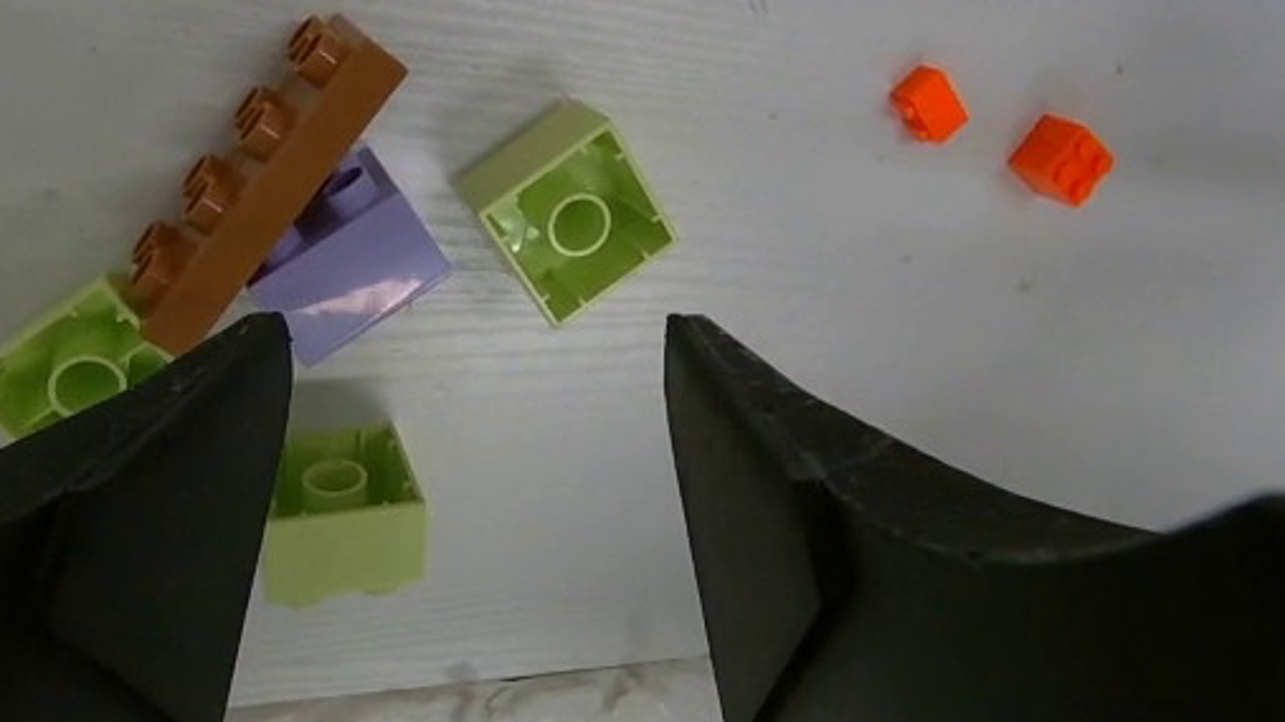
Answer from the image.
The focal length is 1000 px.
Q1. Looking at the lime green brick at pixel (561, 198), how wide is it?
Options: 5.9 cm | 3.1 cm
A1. 3.1 cm

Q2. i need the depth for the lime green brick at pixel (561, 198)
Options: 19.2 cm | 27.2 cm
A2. 19.2 cm

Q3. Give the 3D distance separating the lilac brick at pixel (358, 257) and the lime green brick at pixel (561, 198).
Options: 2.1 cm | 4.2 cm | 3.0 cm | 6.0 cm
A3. 4.2 cm

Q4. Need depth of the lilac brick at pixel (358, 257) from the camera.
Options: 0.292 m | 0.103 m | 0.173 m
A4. 0.173 m

